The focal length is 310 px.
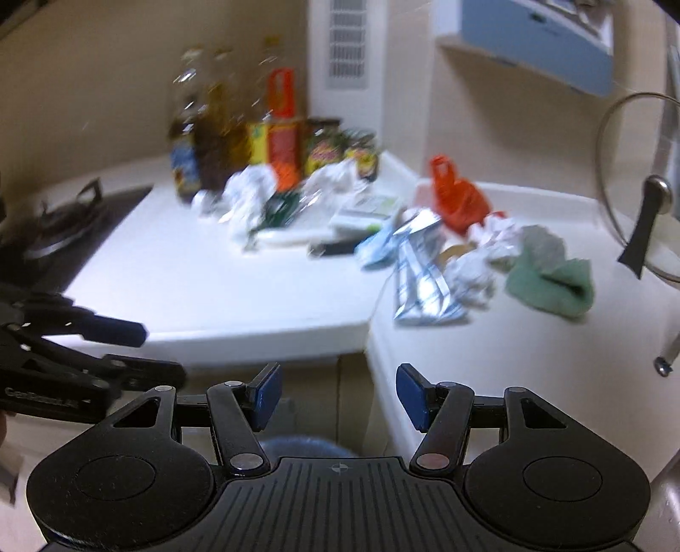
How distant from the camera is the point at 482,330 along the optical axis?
26.4 cm

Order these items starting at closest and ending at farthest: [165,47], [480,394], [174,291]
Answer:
[480,394], [174,291], [165,47]

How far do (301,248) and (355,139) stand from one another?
281mm

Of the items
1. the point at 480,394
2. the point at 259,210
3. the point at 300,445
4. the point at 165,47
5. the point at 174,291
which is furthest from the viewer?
the point at 165,47

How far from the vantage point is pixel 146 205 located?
0.525 metres

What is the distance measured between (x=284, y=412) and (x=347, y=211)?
25.6 cm

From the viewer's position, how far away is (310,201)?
43.3 centimetres

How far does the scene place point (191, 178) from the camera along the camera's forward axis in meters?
0.464

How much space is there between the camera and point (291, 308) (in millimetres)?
288

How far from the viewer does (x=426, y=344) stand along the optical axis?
9.93 inches

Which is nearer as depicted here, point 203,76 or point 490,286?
point 490,286

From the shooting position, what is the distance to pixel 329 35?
1.477 feet

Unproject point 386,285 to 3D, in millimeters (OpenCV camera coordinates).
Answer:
(49, -10, 317)

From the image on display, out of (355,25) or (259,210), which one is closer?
(259,210)

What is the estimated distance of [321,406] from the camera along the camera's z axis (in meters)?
0.381

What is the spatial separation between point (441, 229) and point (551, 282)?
5.55 inches

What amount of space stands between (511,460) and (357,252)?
0.964 feet

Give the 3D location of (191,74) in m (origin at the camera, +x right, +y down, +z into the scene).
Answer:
(-0.232, -0.352, 0.379)

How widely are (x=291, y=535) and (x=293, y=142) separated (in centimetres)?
58.6

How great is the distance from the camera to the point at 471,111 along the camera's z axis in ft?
1.214

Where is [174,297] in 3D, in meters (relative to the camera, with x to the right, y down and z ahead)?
(-0.166, 0.003, 0.296)

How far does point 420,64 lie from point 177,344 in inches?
18.16

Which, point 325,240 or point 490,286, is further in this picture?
point 325,240
